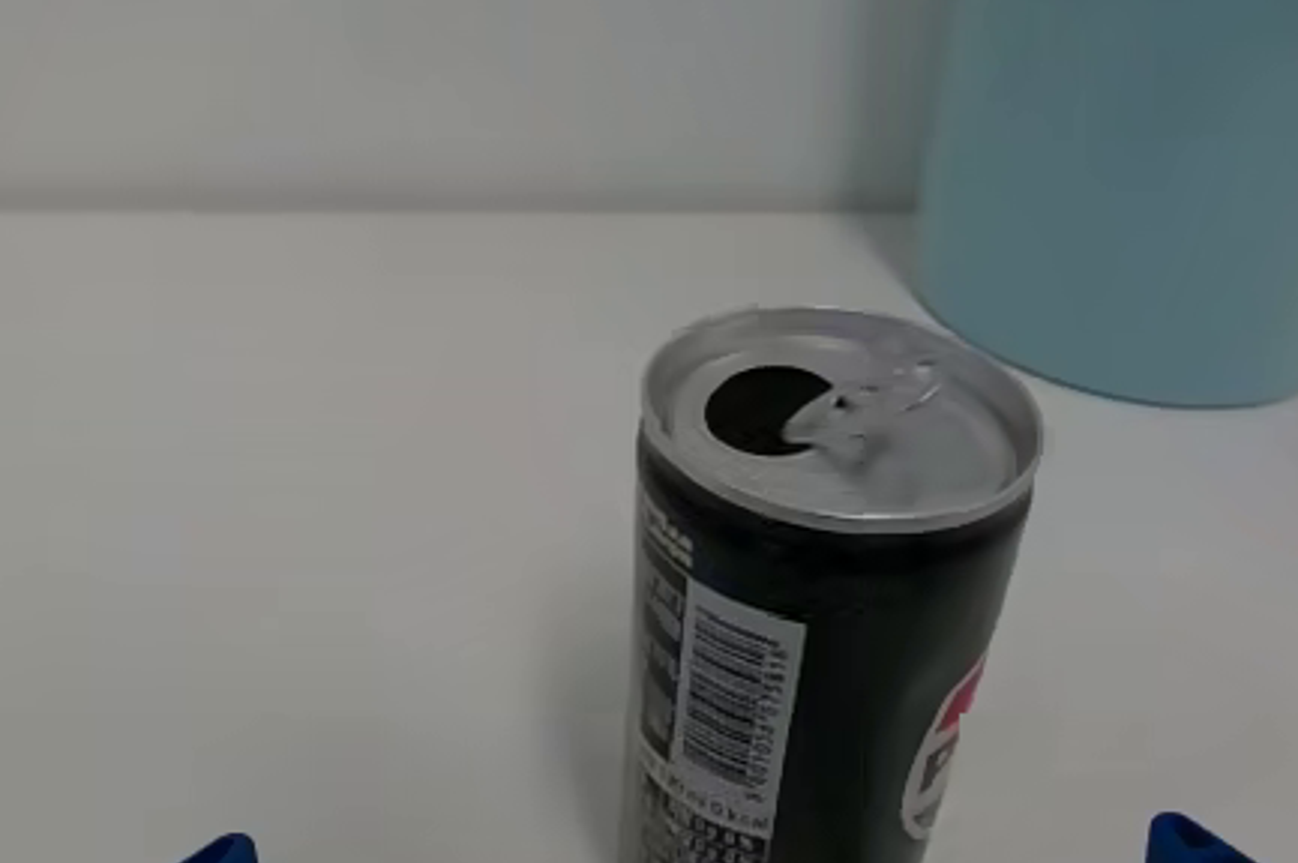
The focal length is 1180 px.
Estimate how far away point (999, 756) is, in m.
0.24
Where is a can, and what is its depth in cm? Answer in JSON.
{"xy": [807, 669], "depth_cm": 14.6}
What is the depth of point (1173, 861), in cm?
14.1
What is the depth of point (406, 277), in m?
0.40
